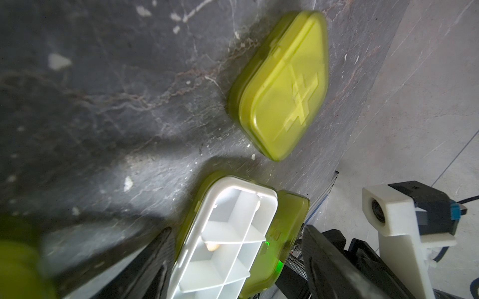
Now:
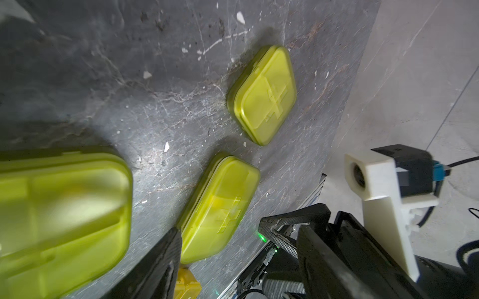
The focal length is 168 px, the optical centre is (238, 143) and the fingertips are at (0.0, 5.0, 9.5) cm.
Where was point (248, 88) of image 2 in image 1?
[263, 82]
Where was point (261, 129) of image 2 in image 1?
[279, 142]
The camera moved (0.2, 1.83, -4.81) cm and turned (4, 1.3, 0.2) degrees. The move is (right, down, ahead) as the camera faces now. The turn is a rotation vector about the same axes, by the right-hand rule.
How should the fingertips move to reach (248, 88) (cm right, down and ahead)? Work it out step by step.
In image 1: (263, 82)
Lens distortion: small
With the camera's turn undone = (263, 82) rotated by (-4, -1.3, -0.2) degrees = (258, 95)
Parallax in x = 258 − 248 = 10 px
Pixels from centre = 258 − 238 = 20 px
Depth = (focal length × move right − pixels from centre × move ahead) ÷ parallax = (168 × 0.2 − 20 × (-4.81)) ÷ 10 = (33.6 − (-96.2)) ÷ 10 = 129.8 ÷ 10 = 13.0 cm
Right of the camera ≈ 0.7 cm
Down from the camera ≈ -4.0 cm
Offset = (right, down, depth) − fingertips = (0.7, -4.0, 13.0) − (0.0, 5.0, 9.5) = (0.7, -9.0, 3.5) cm
Between the fingers? no
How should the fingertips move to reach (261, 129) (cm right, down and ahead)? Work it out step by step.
In image 1: (279, 142)
Lens distortion: small
With the camera's turn undone = (279, 142) rotated by (-4, -1.3, -0.2) degrees = (275, 154)
Parallax in y = 154 − 129 = 25 px
Pixels from centre = 154 − 143 = 11 px
Depth = (focal length × move down − pixels from centre × move ahead) ÷ parallax = (168 × 1.83 − 11 × (-4.81)) ÷ 25 = (307.44 − (-52.91)) ÷ 25 = 360.35 ÷ 25 = 14.4 cm
Right of the camera = (x − centre x) × depth ÷ focal length = (261 − 238) × 14.4 ÷ 168 = 2.0 cm
Down from the camera = (y − centre y) × depth ÷ focal length = (129 − 143) × 14.4 ÷ 168 = -1.2 cm
Offset = (right, down, depth) − fingertips = (2.0, -1.2, 14.4) − (0.0, 5.0, 9.5) = (2.0, -6.2, 4.9) cm
Between the fingers? no
